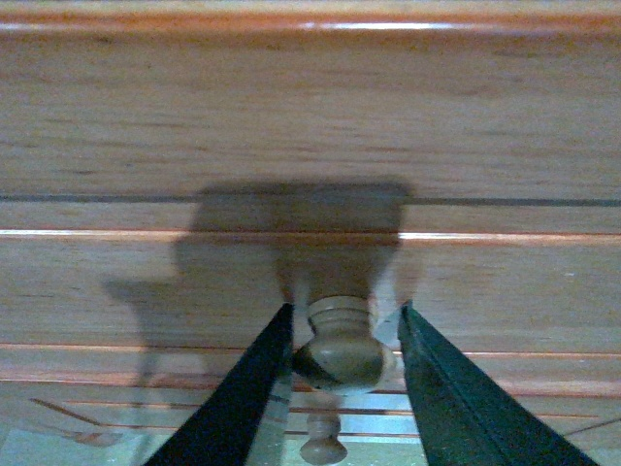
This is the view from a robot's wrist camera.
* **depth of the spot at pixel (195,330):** 11.4 cm.
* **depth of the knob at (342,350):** 8.6 cm.
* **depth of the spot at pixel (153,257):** 8.1 cm.
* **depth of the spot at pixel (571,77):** 4.9 cm.
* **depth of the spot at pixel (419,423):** 8.4 cm.
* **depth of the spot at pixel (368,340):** 8.8 cm.
